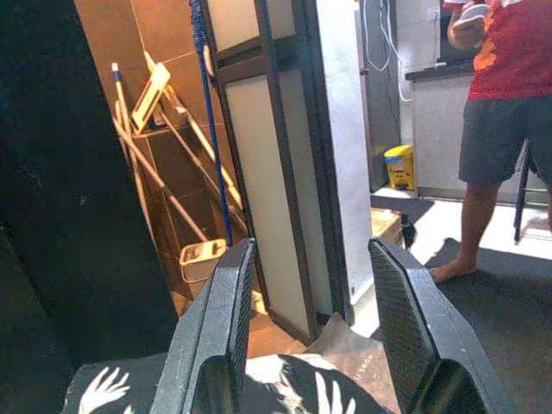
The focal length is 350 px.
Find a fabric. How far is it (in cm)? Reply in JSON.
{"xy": [497, 125], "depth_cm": 106.5}
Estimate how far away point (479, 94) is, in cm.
109.3
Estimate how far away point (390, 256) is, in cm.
9.5
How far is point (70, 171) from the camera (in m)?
0.365
